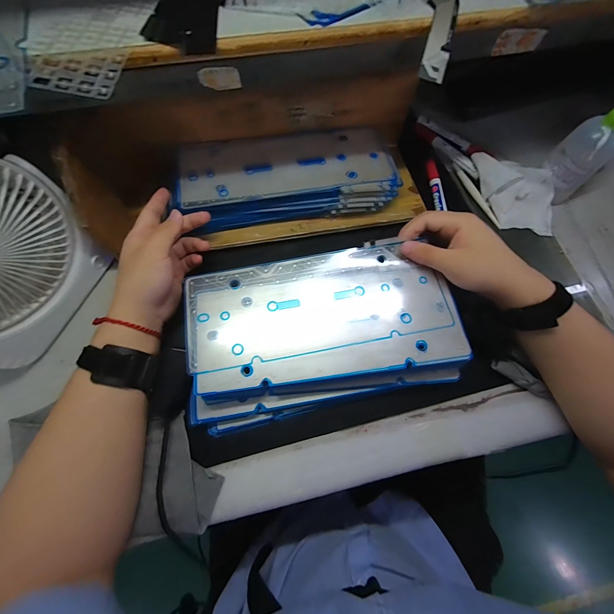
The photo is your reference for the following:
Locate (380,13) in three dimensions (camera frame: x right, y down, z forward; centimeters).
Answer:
(6.3, -25.3, 23.5)

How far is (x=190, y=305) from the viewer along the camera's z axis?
11.64 inches

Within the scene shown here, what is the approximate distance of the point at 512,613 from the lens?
0.239 meters

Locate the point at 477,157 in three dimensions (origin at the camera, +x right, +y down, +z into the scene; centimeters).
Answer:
(26.3, -23.0, 42.0)

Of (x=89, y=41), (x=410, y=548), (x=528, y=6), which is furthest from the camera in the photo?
(x=410, y=548)

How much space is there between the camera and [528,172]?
0.401m

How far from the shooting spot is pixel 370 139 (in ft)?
1.299

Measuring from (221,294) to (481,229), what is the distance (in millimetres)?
284

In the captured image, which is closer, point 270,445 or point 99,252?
point 270,445

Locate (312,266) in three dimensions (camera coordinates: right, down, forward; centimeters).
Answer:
(0.6, -4.6, 31.1)

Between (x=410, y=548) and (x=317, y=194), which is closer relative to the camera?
(x=317, y=194)

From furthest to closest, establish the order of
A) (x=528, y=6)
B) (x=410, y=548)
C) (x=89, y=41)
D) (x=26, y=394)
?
(x=410, y=548), (x=26, y=394), (x=528, y=6), (x=89, y=41)

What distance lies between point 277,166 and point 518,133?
1.439 ft

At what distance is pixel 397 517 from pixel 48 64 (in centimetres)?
68.9

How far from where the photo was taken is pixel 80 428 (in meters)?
0.239

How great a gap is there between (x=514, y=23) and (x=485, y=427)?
404mm

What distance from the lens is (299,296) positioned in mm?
300

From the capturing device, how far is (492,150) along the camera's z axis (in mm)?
512

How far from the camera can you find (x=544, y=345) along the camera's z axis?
0.294 metres

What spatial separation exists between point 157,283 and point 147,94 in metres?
0.169

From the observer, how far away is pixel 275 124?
0.384 meters

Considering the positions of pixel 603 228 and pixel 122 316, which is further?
pixel 603 228

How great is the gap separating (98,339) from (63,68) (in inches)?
8.80
